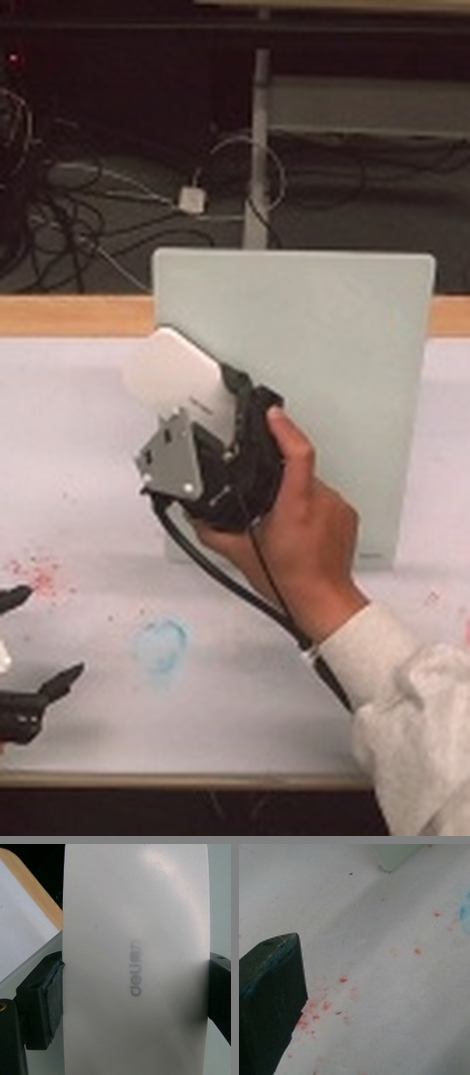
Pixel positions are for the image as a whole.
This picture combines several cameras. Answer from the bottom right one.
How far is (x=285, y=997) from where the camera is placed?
96mm

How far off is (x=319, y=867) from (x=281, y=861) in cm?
4.3

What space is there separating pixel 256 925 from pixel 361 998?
11.1 centimetres

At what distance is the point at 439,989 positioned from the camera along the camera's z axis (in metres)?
0.149

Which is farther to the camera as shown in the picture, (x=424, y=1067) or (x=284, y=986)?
(x=424, y=1067)

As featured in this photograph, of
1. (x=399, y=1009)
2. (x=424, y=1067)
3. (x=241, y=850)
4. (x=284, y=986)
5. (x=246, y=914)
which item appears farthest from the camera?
(x=241, y=850)

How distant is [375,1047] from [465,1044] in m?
0.042

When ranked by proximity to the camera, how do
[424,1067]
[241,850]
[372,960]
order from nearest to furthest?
[424,1067]
[372,960]
[241,850]

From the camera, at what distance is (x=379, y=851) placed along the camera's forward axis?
0.684ft

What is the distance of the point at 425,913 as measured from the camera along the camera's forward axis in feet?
0.601

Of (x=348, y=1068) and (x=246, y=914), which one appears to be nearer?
(x=348, y=1068)

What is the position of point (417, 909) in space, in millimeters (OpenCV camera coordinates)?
(40, -32, 188)

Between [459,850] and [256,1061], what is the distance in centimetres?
19.2

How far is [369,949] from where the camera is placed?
18.1 centimetres

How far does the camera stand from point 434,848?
0.218m

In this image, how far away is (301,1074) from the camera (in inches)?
5.86

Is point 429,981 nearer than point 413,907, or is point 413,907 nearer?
point 429,981

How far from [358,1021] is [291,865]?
16.5cm

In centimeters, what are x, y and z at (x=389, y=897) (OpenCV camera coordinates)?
(2.4, -4.1, 20.3)

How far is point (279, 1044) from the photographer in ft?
0.298

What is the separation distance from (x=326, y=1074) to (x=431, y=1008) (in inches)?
2.32

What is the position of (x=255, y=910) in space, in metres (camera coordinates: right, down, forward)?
(-0.074, -0.037, 0.244)

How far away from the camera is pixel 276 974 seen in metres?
0.090
